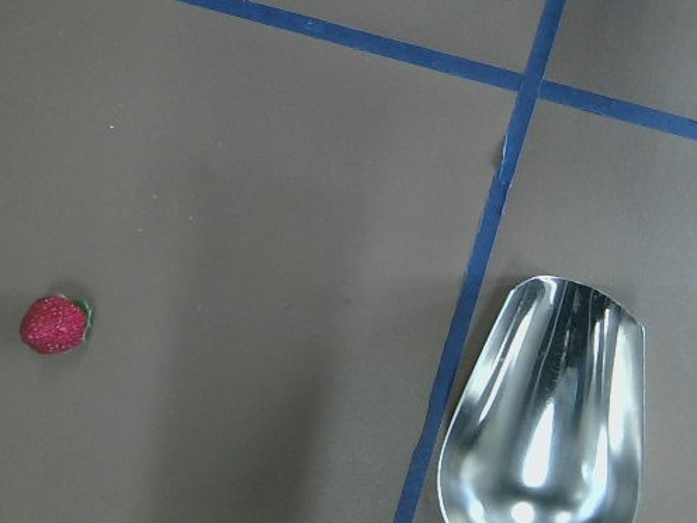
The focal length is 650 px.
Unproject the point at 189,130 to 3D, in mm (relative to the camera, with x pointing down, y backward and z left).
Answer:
(-72, -356, 87)

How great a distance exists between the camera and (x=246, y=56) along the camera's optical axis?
35.0cm

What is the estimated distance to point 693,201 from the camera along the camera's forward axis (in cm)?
33.4

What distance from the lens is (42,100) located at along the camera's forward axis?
0.36 metres

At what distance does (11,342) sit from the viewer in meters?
0.37

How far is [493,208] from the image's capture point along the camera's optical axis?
1.127 feet

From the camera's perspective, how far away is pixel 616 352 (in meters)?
0.33

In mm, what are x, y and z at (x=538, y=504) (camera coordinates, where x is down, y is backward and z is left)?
(121, -328, -95)

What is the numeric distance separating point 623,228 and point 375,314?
13.9 cm

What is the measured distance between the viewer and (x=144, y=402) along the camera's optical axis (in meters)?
0.37

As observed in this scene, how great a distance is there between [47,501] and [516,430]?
264 mm

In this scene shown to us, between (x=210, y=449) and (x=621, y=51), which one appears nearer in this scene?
(x=621, y=51)

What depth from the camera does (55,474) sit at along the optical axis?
1.230 feet

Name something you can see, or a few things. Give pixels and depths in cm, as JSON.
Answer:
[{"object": "metal scoop", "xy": [547, 423], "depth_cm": 33.0}]

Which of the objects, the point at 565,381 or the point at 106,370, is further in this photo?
the point at 106,370

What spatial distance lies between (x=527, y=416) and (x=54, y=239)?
10.75 inches

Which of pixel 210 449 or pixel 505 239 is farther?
pixel 210 449

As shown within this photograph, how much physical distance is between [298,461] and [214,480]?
4.8cm
